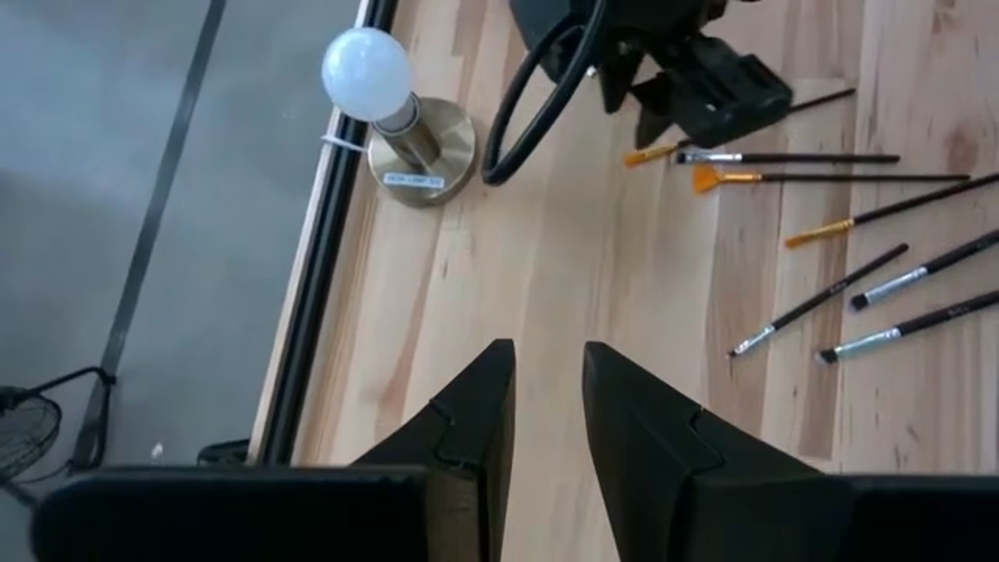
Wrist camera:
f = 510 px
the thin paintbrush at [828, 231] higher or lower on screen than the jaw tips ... higher
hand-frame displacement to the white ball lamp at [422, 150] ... left 3.0in, up 0.7in, forward 12.9in
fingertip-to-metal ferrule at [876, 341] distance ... 13.0in
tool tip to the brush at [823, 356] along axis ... 8.3in
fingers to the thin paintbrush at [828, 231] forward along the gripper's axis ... 10.0in
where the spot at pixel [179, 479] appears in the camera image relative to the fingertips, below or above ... below
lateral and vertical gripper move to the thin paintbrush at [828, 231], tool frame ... right 8.7in, down 1.2in
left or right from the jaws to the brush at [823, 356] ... right
